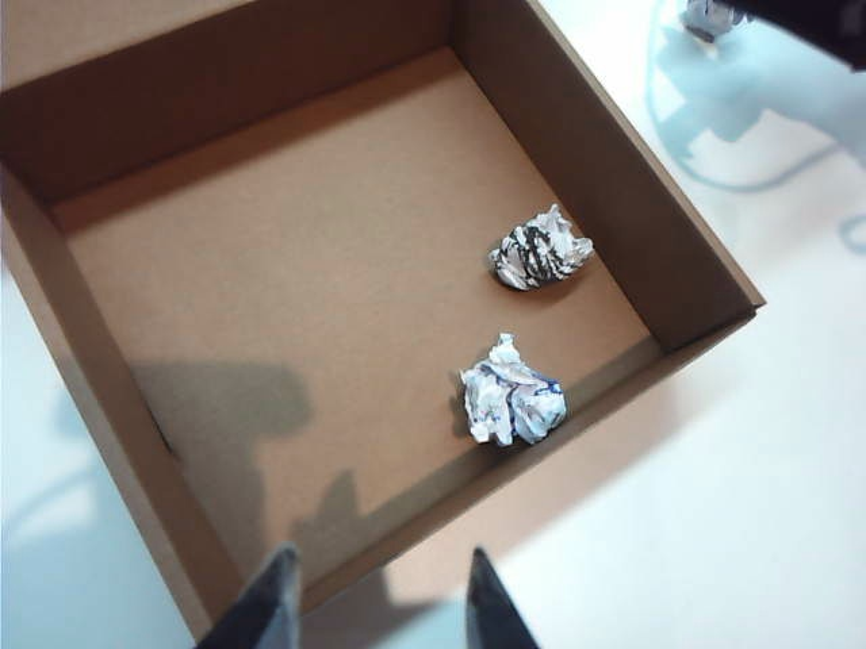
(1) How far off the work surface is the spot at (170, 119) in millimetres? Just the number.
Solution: 20
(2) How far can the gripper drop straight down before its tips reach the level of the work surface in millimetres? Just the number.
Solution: 145
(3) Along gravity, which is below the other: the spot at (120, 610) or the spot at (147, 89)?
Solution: spot at (120, 610)
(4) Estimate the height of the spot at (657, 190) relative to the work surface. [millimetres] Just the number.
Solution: 58
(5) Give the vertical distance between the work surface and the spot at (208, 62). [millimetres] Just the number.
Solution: 41
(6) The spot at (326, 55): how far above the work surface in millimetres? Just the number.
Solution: 23
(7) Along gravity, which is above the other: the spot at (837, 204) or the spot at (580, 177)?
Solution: spot at (580, 177)
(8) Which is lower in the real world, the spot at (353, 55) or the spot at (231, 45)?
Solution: spot at (353, 55)
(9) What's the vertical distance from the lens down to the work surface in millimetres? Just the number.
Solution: 248
